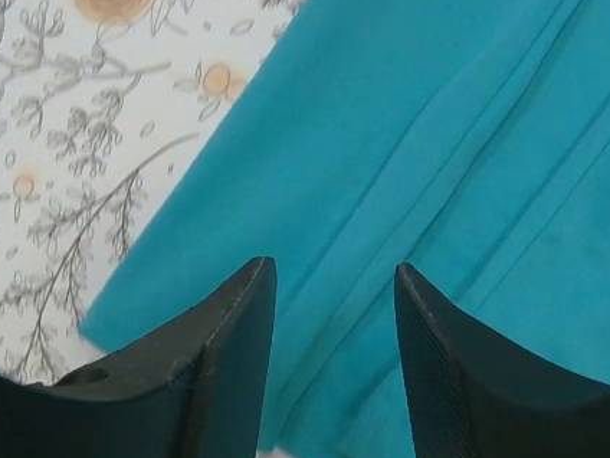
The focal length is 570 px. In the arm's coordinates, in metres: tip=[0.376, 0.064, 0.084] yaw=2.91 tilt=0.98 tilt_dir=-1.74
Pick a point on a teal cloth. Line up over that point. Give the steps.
Teal cloth: pixel (534, 95)
Where the gripper would land: (348, 271)
Gap right in the image ≈ 0.071 m
Gap up in the image ≈ 0.066 m
Image right, in the arm's axes = (cos(yaw), sin(yaw)) = (cos(2.91), sin(2.91)) = (-0.973, 0.230)
Image up, in the arm's axes = (-sin(yaw), cos(yaw)) = (-0.230, -0.973)
Move = gap right * image right + gap up * image up = 0.071 * (-0.973, 0.230) + 0.066 * (-0.230, -0.973) = (-0.084, -0.048) m
Goal = tip + move = (0.376, 0.064) + (-0.084, -0.048) = (0.292, 0.016) m
Distance to move = sqrt((-0.084)^2 + (-0.048)^2) = 0.097 m
Lined up to begin with (within 0.02 m)? 0.097 >= 0.02, so no
